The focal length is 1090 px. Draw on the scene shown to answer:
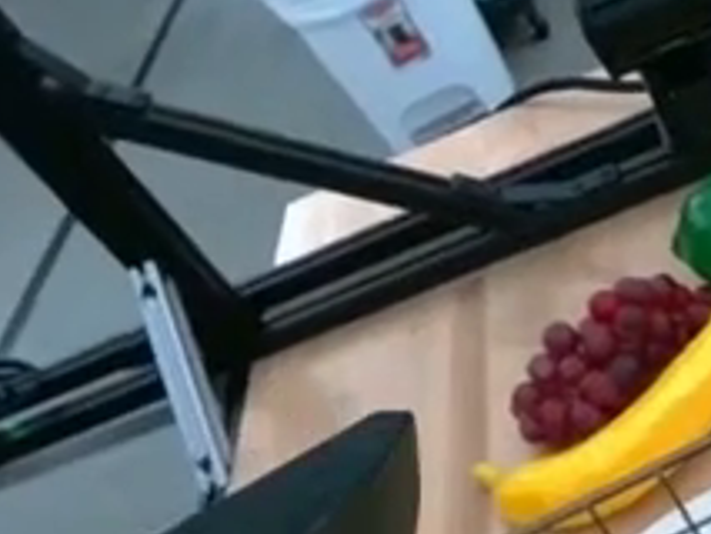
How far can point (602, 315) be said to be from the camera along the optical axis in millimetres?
561

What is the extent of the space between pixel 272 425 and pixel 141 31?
11.671 feet

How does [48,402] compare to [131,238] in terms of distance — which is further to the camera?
[48,402]

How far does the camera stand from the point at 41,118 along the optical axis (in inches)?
27.01

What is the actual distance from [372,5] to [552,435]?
1942mm

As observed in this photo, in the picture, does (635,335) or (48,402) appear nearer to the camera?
(635,335)

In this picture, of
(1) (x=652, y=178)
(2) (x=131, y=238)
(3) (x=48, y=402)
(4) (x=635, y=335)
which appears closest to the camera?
(4) (x=635, y=335)

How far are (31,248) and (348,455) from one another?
11.116ft

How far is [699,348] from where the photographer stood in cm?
52.3

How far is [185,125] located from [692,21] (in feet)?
1.011

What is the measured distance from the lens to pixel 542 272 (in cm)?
69.0

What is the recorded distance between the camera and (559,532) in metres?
0.534

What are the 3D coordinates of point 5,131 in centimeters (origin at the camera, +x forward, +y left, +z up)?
(69.0, 19.6, 7.9)

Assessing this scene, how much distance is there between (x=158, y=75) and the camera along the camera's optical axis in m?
3.905

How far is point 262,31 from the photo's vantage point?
371.5 cm

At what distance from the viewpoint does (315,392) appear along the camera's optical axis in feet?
2.407

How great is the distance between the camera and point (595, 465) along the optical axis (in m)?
0.511

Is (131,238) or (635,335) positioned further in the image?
(131,238)

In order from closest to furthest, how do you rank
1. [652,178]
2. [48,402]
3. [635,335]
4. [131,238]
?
1. [635,335]
2. [652,178]
3. [131,238]
4. [48,402]

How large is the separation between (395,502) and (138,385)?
751 mm

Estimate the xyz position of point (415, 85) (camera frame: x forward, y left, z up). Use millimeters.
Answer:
(2515, -146, 417)

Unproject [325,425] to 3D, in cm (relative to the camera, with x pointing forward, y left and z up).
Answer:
(70.1, 1.5, -9.9)

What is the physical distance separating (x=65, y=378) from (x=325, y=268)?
0.743 ft
